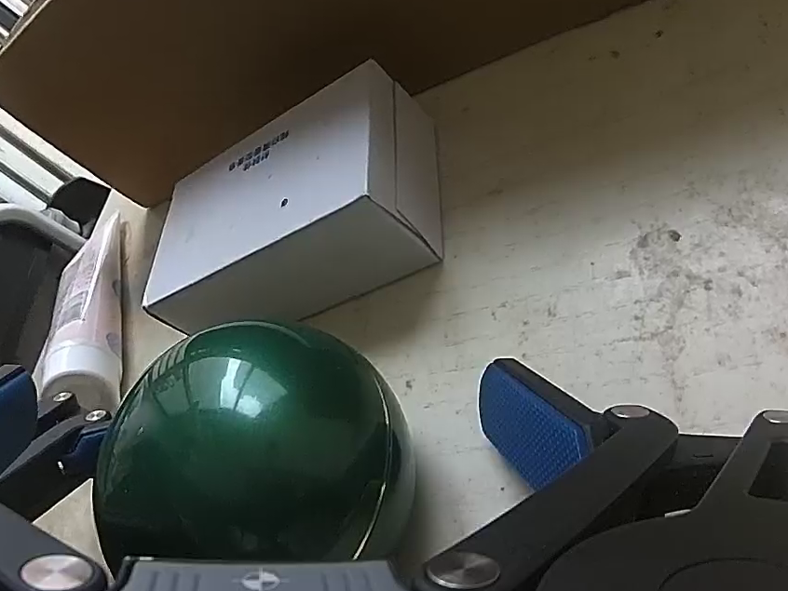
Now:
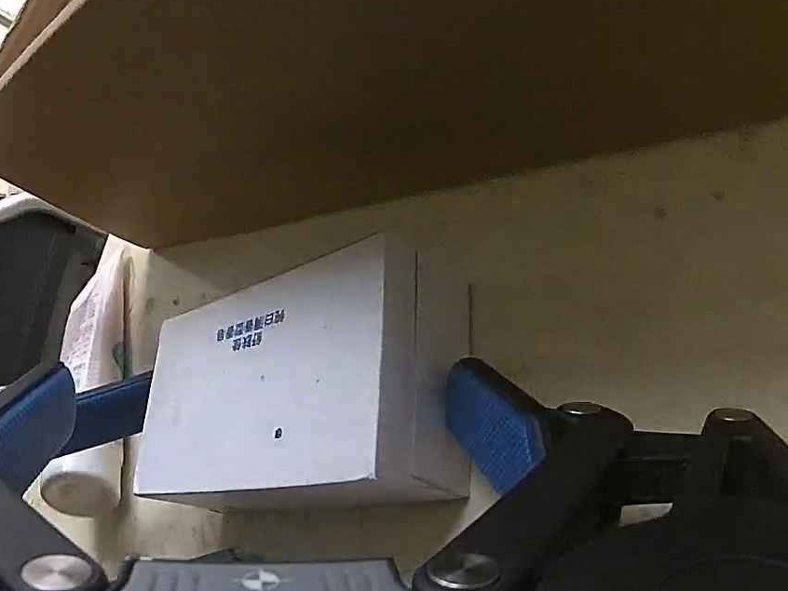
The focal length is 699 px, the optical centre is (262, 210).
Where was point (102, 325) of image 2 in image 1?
[104, 266]
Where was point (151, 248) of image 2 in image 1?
[147, 207]
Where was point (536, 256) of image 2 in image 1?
[518, 108]
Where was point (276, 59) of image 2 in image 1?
out of view
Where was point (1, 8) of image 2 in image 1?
out of view
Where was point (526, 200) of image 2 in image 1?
[505, 75]
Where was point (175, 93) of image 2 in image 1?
out of view
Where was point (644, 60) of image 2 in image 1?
out of view
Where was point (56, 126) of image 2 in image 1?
[92, 40]
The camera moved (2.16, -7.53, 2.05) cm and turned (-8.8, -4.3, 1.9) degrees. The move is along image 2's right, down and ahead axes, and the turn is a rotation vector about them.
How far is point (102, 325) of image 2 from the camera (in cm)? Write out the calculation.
Same point in image 1: (104, 266)
Lens distortion: small
Without the rotation = (104, 266) rotated by (8.8, 4.3, -1.9) degrees = (159, 163)
Shift in y = 163 - 325 = -162 px
Pixels from centre = 163 - 210 = -47 px
Depth = (focal length * move down - pixels from centre * move ahead) / shift = (699 * (-7.53) - (-47) * 2.05) / (-162) = (-5263.47 - (-96.35)) / (-162) = -5167.12 / (-162) = 31.9 cm
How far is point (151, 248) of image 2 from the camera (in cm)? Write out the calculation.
Same point in image 1: (147, 207)
Lens distortion: small
Without the rotation = (147, 207) rotated by (8.8, 4.3, -1.9) degrees = (198, 102)
Shift in y = 102 - 248 = -146 px
Pixels from centre = 102 - 210 = -108 px
Depth = (focal length * move down - pixels from centre * move ahead) / shift = (699 * (-7.53) - (-108) * 2.05) / (-146) = (-5263.47 - (-221.4)) / (-146) = -5042.07 / (-146) = 34.5 cm
